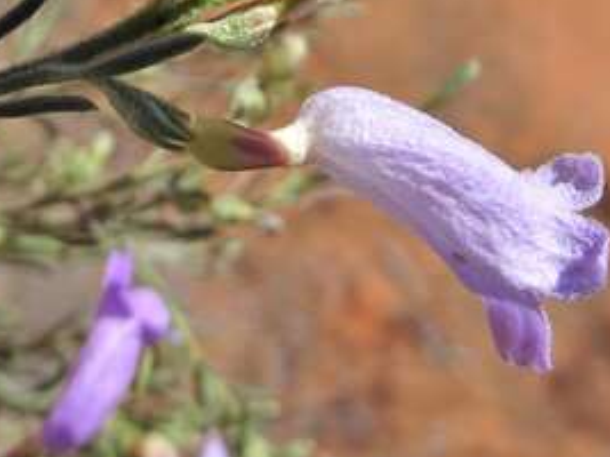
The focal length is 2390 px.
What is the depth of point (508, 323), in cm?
16.1
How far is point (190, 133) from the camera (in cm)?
16.1
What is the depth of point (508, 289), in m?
0.159
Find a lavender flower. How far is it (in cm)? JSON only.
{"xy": [467, 206], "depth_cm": 16.1}
